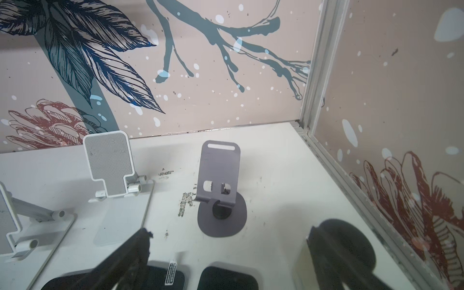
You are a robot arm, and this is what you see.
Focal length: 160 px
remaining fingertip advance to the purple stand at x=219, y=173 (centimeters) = 13
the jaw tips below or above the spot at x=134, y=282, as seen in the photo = above
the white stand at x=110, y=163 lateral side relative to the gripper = left
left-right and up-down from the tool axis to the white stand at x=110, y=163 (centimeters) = left 18; down 5
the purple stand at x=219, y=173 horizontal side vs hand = left
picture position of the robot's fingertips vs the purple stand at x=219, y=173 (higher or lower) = lower
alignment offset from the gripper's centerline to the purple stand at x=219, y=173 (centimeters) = left 1; down 5
